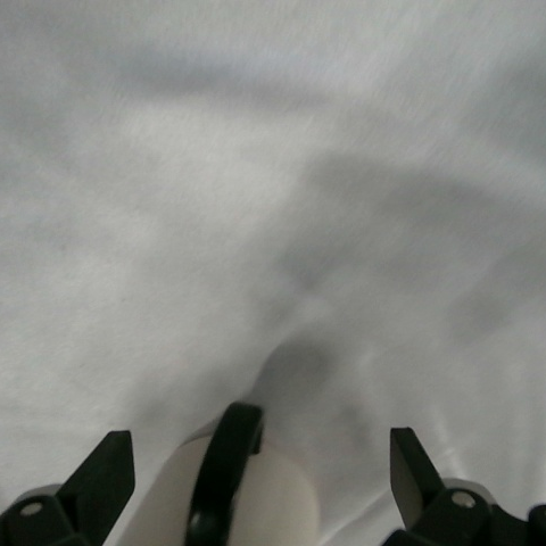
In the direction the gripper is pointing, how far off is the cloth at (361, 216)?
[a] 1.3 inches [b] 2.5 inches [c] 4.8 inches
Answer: a
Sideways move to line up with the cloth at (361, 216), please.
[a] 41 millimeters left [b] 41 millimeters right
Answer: b
